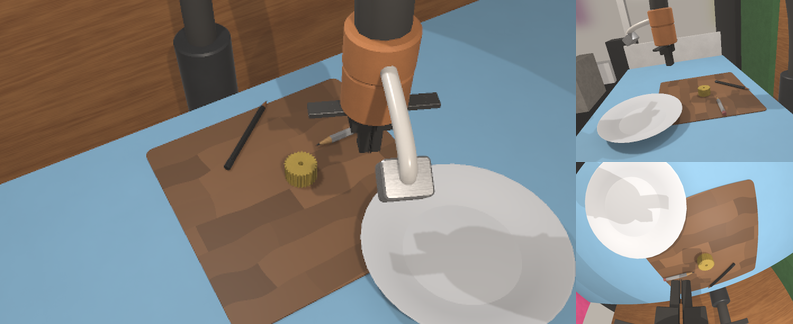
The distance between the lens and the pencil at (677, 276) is 11.2 in.
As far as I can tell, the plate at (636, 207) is 7.0 in from the camera.
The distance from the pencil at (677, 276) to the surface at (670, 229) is 6.0 in.
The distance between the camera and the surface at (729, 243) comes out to 9.4 in.
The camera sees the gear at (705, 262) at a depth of 9.3 in.
